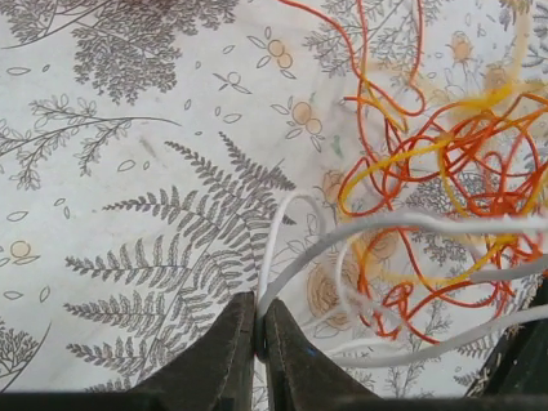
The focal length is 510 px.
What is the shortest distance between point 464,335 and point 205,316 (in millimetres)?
168

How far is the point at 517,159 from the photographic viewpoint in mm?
352

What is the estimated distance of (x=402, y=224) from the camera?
297 millimetres

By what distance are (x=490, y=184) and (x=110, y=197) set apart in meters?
0.242

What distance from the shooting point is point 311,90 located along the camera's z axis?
28.4 centimetres

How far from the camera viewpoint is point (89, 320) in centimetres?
21.8

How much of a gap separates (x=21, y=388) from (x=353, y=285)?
172 millimetres

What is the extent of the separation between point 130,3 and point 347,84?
12.3cm

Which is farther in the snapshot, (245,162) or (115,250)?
(245,162)

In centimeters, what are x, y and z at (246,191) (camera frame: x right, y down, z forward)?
(-1.4, -0.7, 25.9)

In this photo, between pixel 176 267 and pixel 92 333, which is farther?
pixel 176 267

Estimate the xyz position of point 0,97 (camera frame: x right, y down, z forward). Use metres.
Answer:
(-0.115, -0.046, 0.214)

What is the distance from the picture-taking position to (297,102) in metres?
0.279

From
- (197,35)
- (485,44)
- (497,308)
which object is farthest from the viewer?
(485,44)

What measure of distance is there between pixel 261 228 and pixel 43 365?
11.9cm

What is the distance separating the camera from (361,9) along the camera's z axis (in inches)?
12.06

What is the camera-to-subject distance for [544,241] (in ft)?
1.187

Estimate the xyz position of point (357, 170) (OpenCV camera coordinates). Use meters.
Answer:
(0.048, -0.019, 0.291)

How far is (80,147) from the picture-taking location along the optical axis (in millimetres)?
226

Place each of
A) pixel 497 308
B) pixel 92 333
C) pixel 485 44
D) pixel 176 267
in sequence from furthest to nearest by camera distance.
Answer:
1. pixel 485 44
2. pixel 497 308
3. pixel 176 267
4. pixel 92 333

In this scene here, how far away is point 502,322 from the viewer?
0.323m

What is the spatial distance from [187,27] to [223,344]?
19.6 centimetres

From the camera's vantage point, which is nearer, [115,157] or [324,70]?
[115,157]
